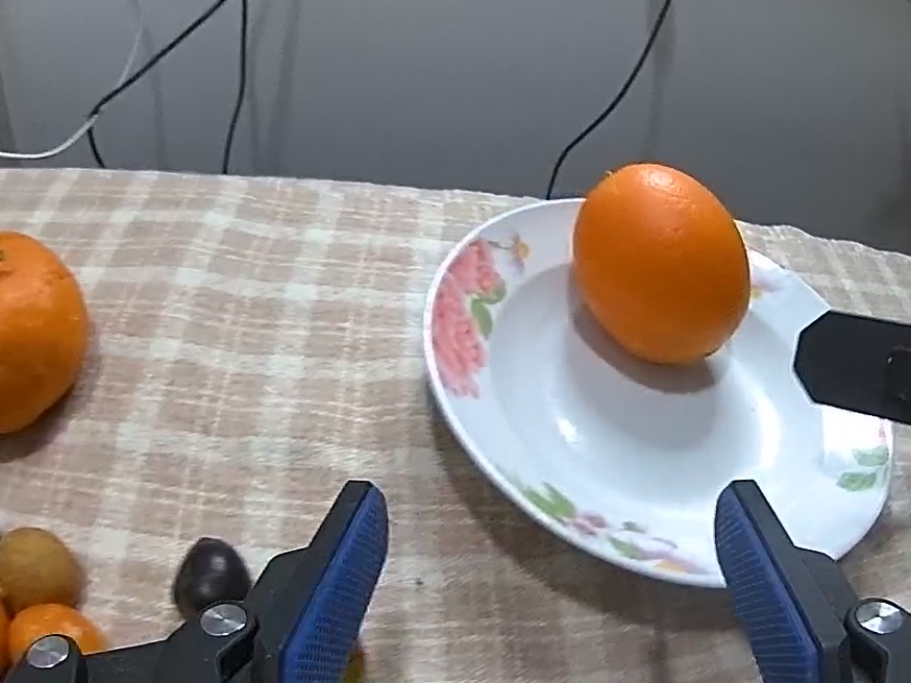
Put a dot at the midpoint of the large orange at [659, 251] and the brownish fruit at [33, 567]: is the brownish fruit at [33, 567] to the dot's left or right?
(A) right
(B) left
(B)
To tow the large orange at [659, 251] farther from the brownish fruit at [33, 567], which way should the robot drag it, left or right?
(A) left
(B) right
(B)
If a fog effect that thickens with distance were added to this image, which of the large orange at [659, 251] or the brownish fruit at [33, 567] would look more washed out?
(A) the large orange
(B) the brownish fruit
(A)
